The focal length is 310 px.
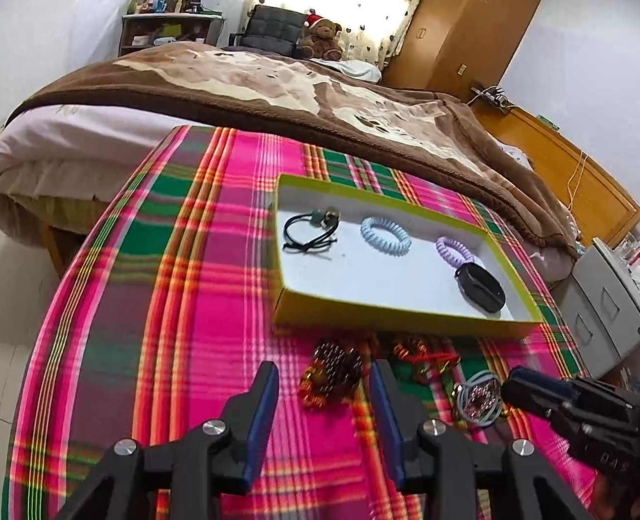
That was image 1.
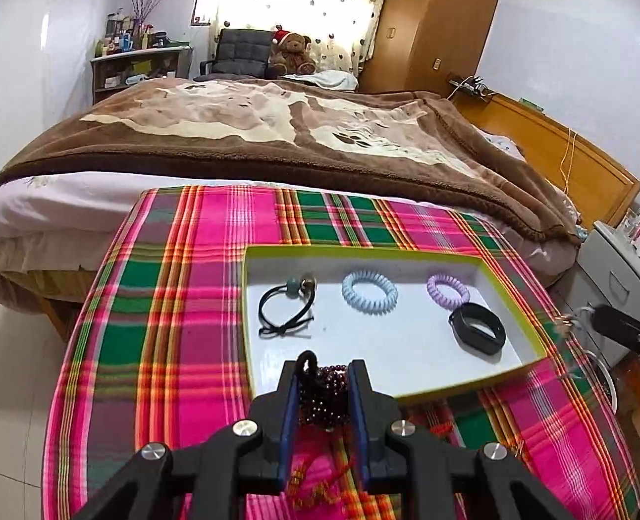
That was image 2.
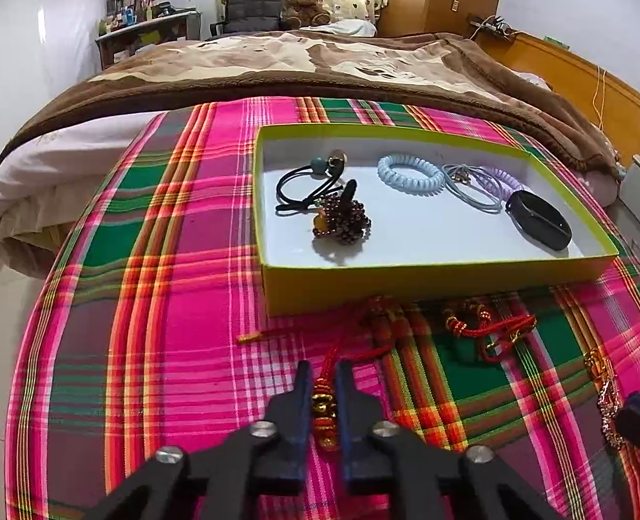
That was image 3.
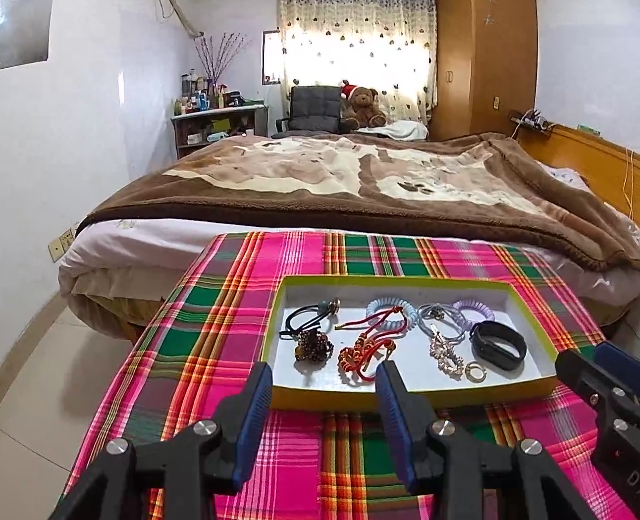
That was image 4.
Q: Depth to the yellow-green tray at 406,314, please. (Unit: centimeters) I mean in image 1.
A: 19.8 centimetres
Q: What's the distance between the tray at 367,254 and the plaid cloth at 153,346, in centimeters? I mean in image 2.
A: 21.2 centimetres
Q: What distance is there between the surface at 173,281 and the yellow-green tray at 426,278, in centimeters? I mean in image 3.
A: 12.8 centimetres
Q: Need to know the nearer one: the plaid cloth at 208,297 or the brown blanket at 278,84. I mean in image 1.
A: the plaid cloth
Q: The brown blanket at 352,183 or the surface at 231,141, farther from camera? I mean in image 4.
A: the surface at 231,141
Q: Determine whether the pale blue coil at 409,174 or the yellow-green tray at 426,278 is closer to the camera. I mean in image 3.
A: the yellow-green tray
